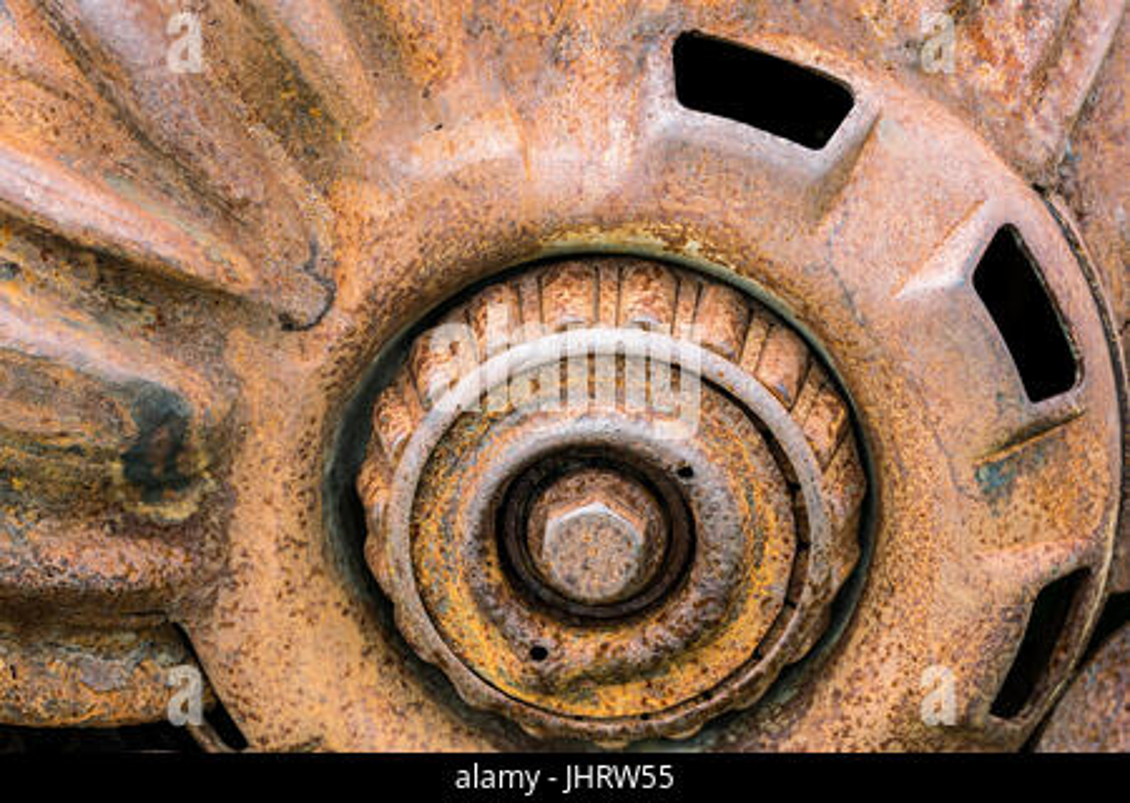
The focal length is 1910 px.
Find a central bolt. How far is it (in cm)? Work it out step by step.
Location: (596, 538)
Edges: (531, 515), (661, 558)
Span in the image = √((661 - 531)² + (558 - 515)²) = 137 px
Physical span ≈ 3.9 cm
Depth = focal length · physical span / span in the image = 1910 · 3.9 / 137 = 54.4 cm
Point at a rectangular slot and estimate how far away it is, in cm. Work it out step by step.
Location: (759, 91)
Edges: (676, 61), (842, 119)
Span in the image = √((842 - 676)² + (119 - 61)²) = 176 px
Physical span ≈ 5.3 cm
Depth = focal length · physical span / span in the image = 1910 · 5.3 / 176 = 57.5 cm
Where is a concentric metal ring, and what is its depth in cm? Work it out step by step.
Location: (666, 437)
Edges: (365, 483), (852, 558)
Span in the image = √((852 - 365)² + (558 - 483)²) = 493 px
Physical span ≈ 14.5 cm
Depth = focal length · physical span / span in the image = 1910 · 14.5 / 493 = 56.2 cm
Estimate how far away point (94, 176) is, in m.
0.539
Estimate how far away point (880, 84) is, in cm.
55.9
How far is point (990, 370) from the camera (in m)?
0.553
